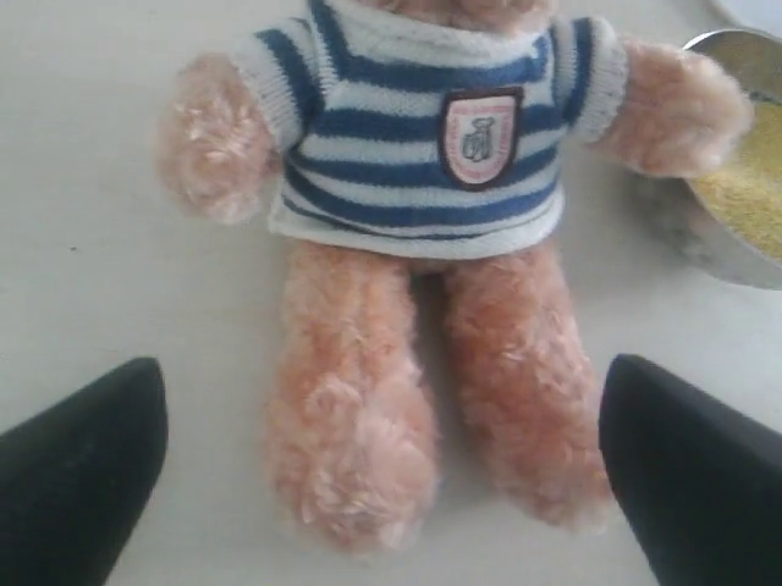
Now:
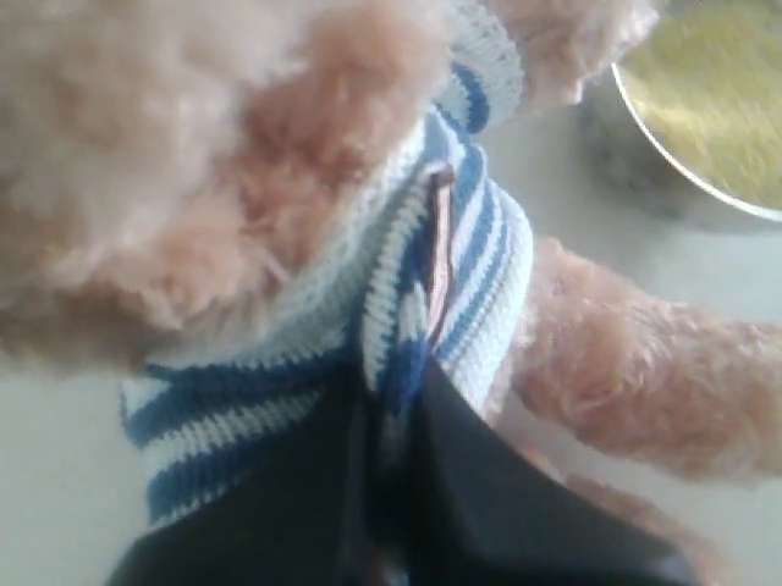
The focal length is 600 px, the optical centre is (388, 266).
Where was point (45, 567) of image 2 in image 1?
[130, 291]
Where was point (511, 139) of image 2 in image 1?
[582, 165]
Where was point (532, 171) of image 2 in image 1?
[590, 194]
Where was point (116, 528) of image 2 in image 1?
[189, 289]
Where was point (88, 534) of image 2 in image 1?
[169, 284]
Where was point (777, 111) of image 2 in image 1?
out of view
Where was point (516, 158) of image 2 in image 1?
[581, 179]
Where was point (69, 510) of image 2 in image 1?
[162, 263]
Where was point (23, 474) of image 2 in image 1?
[144, 225]
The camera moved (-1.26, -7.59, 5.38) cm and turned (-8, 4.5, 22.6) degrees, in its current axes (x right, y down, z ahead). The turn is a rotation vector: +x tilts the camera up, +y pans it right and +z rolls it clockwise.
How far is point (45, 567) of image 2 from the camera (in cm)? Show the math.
Match in image 1: (130, 291)
Lens distortion: small
Without the rotation = (130, 291) rotated by (8, -4.5, -22.6) degrees = (90, 318)
Parallax in y = 318 − 567 = -249 px
Pixels from centre = 318 − 266 = 52 px
Depth = (focal length × move down − pixels from centre × move ahead) ÷ parallax = (600 × (-7.59) − 52 × 5.38) ÷ (-249) = (-4554 − 279.76) ÷ (-249) = -4833.76 ÷ (-249) = 19.4 cm
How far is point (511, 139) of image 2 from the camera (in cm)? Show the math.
Match in image 1: (582, 165)
Lens distortion: small
Without the rotation = (582, 165) rotated by (8, -4.5, -22.6) degrees = (468, 21)
Parallax in y = 21 − 139 = -118 px
Pixels from centre = 21 − 266 = -245 px
Depth = (focal length × move down − pixels from centre × move ahead) ÷ parallax = (600 × (-7.59) − (-245) × 5.38) ÷ (-118) = (-4554 − (-1318.1)) ÷ (-118) = -3235.9 ÷ (-118) = 27.4 cm
